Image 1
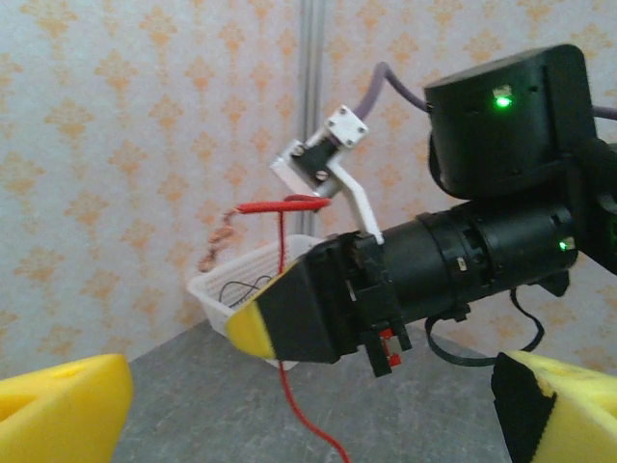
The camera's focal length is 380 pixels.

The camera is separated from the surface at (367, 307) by 17.8 centimetres.
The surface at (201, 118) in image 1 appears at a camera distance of 65.0 centimetres.
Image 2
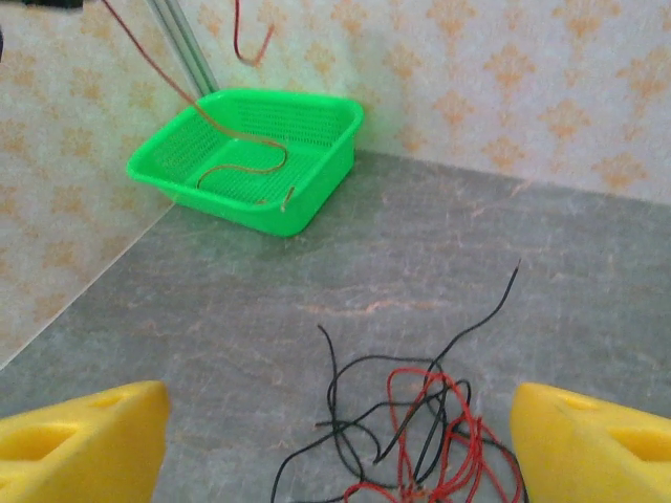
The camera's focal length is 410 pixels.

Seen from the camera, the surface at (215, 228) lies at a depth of 67.4 centimetres.
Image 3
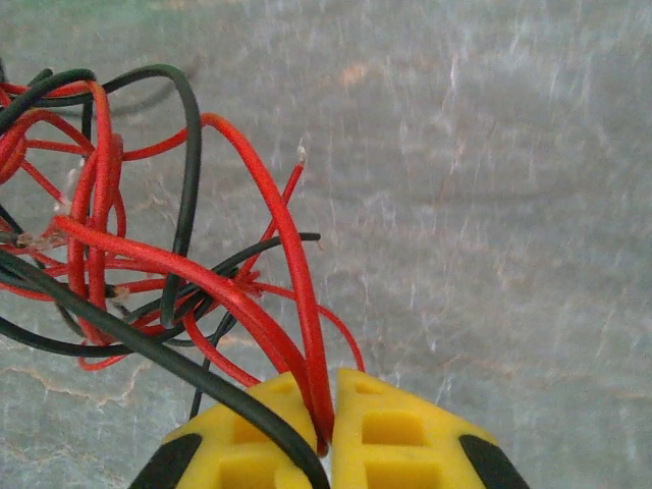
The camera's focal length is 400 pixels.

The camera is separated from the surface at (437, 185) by 21.6 centimetres.
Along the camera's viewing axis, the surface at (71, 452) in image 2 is 6.2 centimetres out.
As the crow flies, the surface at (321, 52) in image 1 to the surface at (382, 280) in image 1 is 73.9 centimetres.
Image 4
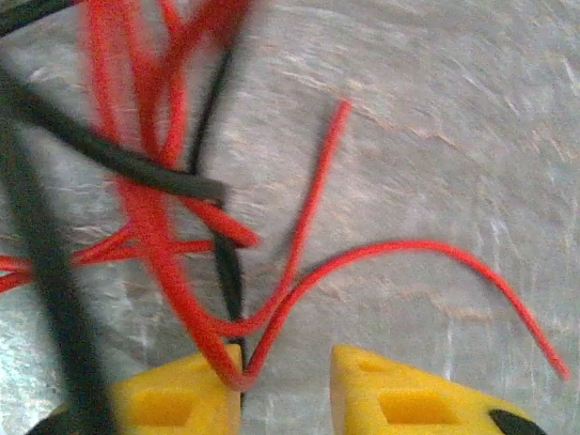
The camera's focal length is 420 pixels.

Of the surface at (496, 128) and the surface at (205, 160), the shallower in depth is the surface at (205, 160).
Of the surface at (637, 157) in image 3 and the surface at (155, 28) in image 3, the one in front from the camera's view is the surface at (637, 157) in image 3.
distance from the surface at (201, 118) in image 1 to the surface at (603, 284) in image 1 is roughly 72.2 centimetres
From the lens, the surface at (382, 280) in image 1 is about 17.8 centimetres away.
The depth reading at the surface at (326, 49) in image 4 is 12.2 centimetres.
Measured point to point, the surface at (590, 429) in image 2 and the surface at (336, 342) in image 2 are 42.5 centimetres apart.
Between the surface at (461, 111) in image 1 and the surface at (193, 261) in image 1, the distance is 61.8 centimetres.
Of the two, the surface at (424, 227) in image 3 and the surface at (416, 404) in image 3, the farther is the surface at (424, 227) in image 3.
